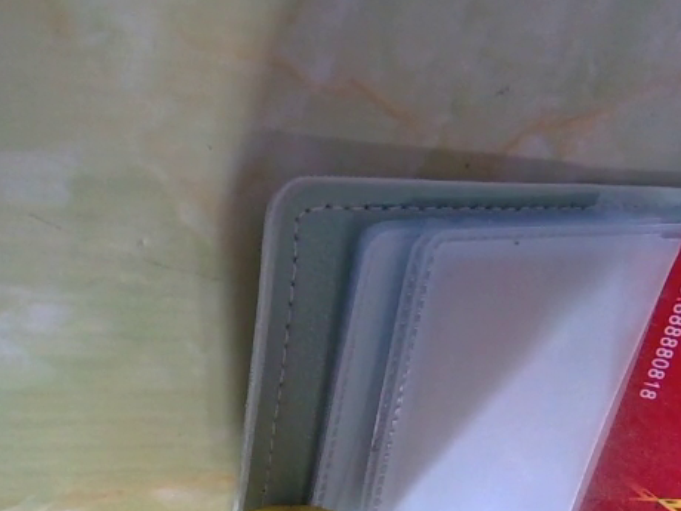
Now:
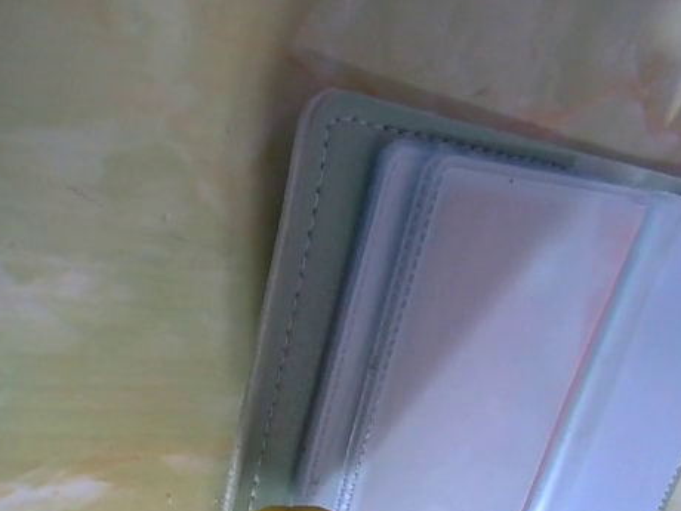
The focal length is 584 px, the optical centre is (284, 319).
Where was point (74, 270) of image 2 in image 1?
[43, 301]
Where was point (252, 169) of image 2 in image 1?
[238, 187]
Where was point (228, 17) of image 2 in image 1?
[204, 20]
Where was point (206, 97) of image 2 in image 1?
[182, 110]
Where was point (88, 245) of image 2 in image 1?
[56, 274]
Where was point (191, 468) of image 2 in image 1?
[183, 502]
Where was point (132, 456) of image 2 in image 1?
[117, 491]
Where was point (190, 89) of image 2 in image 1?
[163, 103]
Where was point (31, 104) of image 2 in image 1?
out of view
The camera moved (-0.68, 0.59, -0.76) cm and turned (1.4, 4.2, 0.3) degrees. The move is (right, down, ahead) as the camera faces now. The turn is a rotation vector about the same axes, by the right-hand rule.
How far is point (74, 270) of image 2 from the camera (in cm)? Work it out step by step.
Same point in image 1: (43, 301)
Lens distortion: small
Without the rotation = (43, 301) rotated by (-1.4, -4.2, -0.3) degrees = (-9, 316)
Disparity in x = -9 - 74 = -83 px
Pixels from centre = -9 - 284 = -293 px
Depth = (focal length × move right - pixels from centre × move ahead) / disparity = (584 × (-0.68) - (-293) × (-0.76)) / (-83) = (-397.12 - 222.68) / (-83) = -619.8 / (-83) = 7.5 cm
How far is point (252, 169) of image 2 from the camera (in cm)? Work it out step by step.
Same point in image 1: (238, 187)
Lens distortion: small
Without the rotation = (238, 187) rotated by (-1.4, -4.2, -0.3) degrees = (194, 201)
Disparity in x = 194 - 252 = -58 px
Pixels from centre = 194 - 284 = -90 px
Depth = (focal length × move right - pixels from centre × move ahead) / disparity = (584 × (-0.68) - (-90) × (-0.76)) / (-58) = (-397.12 - 68.4) / (-58) = -465.52 / (-58) = 8.0 cm
